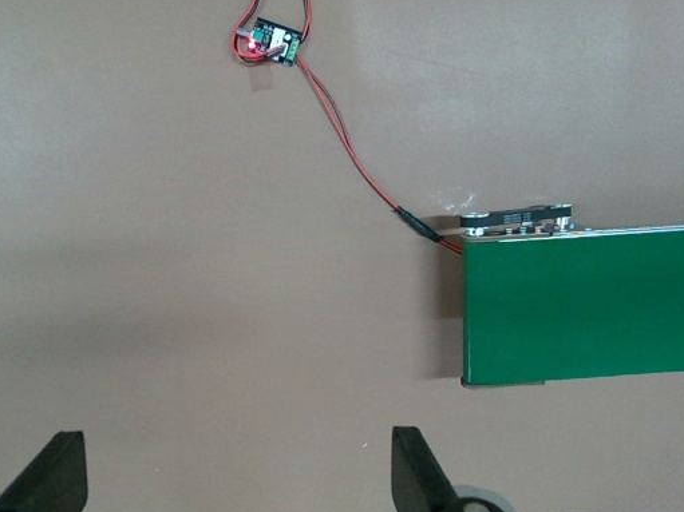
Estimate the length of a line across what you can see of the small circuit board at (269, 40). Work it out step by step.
Physical size: about 4.9 cm
Endpoints: (252, 35), (298, 50)
Size in pixels = sqrt((298 - 252)^2 + (50 - 35)^2) = 48 px
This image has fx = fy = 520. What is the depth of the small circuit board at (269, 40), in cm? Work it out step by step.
Depth = focal length * physical size / size in pixels = 520 * 4.9 / 48 = 53.1 cm
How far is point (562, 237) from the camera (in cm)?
49.8
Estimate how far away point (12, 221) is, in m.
0.56
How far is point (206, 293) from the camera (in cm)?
57.9
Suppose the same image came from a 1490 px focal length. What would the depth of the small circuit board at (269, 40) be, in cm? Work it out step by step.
Depth = focal length * physical size / size in pixels = 1490 * 4.9 / 48 = 152.1 cm
